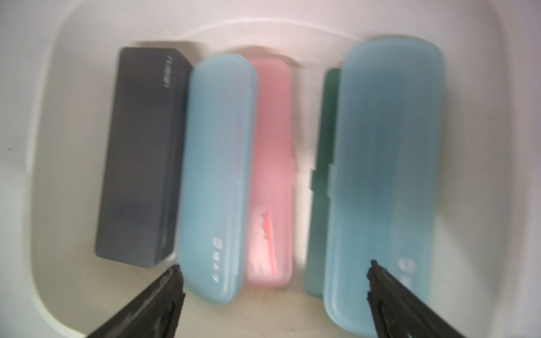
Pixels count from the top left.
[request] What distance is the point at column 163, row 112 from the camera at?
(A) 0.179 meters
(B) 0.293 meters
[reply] A
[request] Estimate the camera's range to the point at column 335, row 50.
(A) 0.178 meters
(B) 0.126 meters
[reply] A
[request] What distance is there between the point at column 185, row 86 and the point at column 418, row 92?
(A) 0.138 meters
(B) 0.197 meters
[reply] B
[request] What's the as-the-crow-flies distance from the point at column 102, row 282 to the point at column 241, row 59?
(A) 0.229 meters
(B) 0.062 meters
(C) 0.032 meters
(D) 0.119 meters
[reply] A
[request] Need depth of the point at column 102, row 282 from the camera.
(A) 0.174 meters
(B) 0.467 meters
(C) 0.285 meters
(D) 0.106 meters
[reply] A
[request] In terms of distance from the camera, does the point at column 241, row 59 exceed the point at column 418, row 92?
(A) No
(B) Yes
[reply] B
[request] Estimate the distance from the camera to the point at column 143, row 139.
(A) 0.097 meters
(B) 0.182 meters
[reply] B
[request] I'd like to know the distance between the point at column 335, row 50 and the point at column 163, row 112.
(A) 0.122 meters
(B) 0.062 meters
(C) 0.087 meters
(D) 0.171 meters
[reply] D
